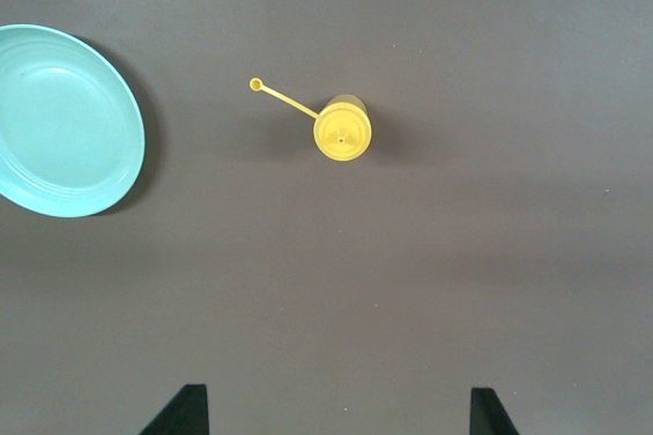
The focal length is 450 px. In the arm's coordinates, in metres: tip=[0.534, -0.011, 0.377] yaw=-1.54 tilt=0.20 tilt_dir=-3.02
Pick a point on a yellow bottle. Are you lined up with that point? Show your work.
Yellow bottle: at (341, 131)
Where the gripper would land: (353, 186)
Offset right in the picture ≈ -0.008 m
Offset up in the picture ≈ 0.076 m
Picture right, in the arm's axes = (cos(yaw), sin(yaw)) = (cos(-1.54), sin(-1.54)) = (0.031, -1.000)
Picture up, in the arm's axes = (-sin(yaw), cos(yaw)) = (1.000, 0.031)
Move = offset right × picture right + offset up × picture up = -0.008 × (0.031, -1.000) + 0.076 × (1.000, 0.031) = (0.076, 0.010) m
Target = tip + move = (0.534, -0.011) + (0.076, 0.010) = (0.610, -0.001) m
Length of the move = √(0.076² + 0.010²) = 0.077 m
Lined up (within 0.02 m)? 0.077 ≥ 0.02, so no
